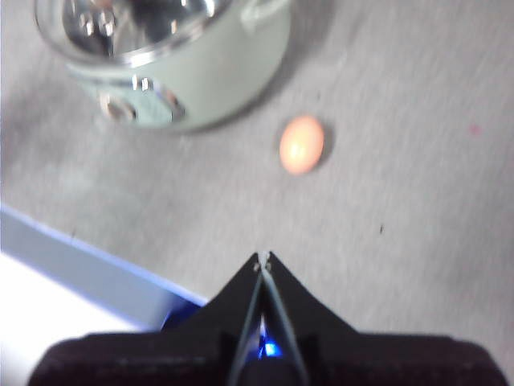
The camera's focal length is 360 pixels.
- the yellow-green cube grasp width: not visible
